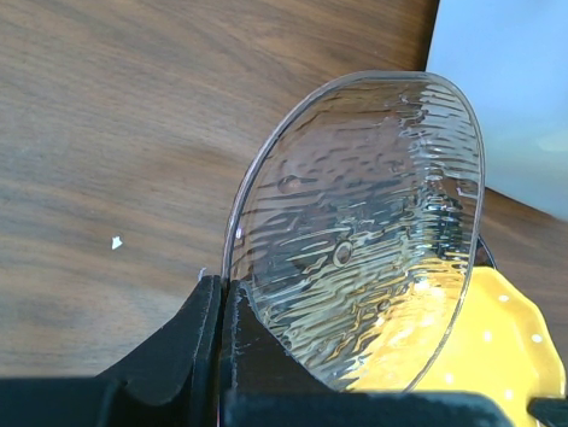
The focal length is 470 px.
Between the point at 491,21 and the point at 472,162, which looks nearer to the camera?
the point at 472,162

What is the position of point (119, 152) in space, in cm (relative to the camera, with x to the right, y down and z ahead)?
(-9.5, -3.5, 26.7)

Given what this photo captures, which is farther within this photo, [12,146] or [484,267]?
[484,267]

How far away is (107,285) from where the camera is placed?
263 millimetres

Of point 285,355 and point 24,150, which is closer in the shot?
point 285,355

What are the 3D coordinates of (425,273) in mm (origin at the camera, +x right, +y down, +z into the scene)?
(62, 26, 211)

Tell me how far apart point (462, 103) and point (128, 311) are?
20.6cm

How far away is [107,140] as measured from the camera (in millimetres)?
264

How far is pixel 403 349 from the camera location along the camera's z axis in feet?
0.677

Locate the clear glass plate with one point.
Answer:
(364,230)

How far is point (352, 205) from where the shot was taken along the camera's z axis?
180 millimetres

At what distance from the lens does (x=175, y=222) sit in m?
0.282

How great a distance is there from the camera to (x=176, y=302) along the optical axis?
11.7cm

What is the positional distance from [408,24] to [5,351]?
1.150 ft

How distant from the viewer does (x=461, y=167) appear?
0.682ft

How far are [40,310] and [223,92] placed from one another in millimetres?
168

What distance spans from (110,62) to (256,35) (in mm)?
97

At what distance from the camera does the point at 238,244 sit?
14.3 centimetres
